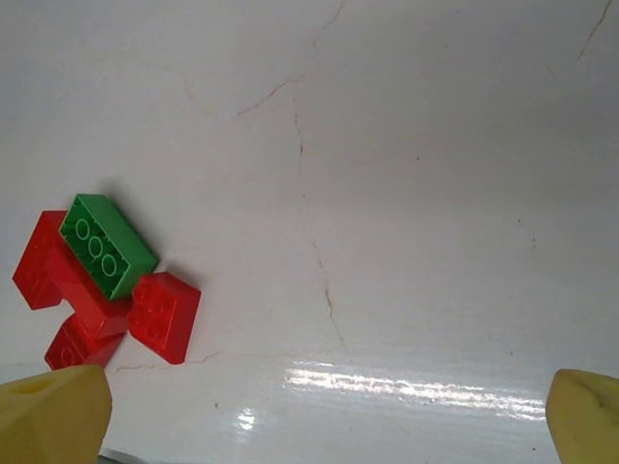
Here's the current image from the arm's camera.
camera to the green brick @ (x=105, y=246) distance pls 26.3 centimetres
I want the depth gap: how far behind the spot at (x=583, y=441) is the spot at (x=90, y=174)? 22.1 centimetres
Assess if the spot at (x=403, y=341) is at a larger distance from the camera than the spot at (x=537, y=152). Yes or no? Yes
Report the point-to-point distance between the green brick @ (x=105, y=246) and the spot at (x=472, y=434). 22.0 centimetres
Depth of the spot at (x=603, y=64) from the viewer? 15.4 centimetres
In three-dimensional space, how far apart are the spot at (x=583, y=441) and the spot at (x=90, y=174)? 30.8 centimetres
